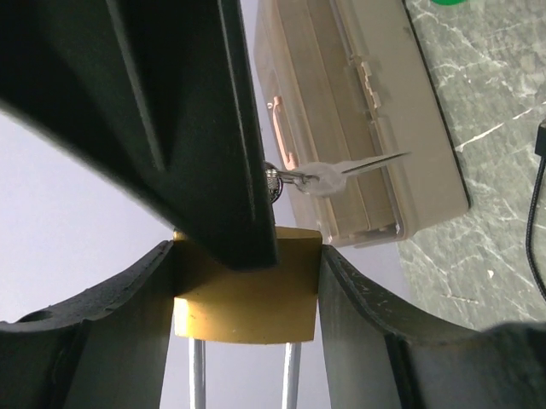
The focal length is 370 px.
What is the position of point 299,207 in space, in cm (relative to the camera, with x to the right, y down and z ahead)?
(4.4, 0.5, 60.4)

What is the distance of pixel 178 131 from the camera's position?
0.291 ft

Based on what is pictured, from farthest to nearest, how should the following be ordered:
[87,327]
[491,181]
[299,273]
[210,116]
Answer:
[491,181]
[299,273]
[210,116]
[87,327]

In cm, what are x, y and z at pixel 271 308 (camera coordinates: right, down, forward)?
(-0.1, 4.0, 14.3)

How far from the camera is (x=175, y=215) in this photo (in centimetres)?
9.3

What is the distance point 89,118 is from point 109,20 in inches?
0.90

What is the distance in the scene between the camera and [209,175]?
0.092 meters

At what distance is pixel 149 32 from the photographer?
83 millimetres

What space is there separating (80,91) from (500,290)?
0.560 m

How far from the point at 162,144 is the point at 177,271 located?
5.9cm

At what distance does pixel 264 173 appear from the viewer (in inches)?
3.68

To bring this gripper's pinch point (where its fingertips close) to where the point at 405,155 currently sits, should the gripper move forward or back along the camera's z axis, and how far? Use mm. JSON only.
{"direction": "forward", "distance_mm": 354}

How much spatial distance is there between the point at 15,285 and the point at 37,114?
774 millimetres

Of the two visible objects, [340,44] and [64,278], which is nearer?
[340,44]

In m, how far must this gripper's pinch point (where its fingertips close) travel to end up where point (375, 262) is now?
0.677

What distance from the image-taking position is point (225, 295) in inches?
5.50

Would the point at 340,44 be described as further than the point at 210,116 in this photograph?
Yes

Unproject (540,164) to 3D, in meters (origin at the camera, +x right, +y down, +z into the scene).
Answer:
(0.274, -0.041, 0.378)

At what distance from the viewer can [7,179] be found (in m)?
0.716

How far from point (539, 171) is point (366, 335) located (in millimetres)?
407

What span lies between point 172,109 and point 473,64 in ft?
1.570

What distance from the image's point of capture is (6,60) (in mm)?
82

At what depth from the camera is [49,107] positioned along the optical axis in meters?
0.085

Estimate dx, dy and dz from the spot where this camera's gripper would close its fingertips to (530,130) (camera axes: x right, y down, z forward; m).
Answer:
(0.284, -0.098, 0.247)

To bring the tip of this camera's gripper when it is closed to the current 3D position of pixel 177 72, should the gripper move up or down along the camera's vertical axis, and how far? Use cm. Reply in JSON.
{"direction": "up", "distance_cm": 4.9}

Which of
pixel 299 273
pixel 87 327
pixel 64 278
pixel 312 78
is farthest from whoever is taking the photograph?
pixel 64 278

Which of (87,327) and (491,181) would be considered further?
(491,181)
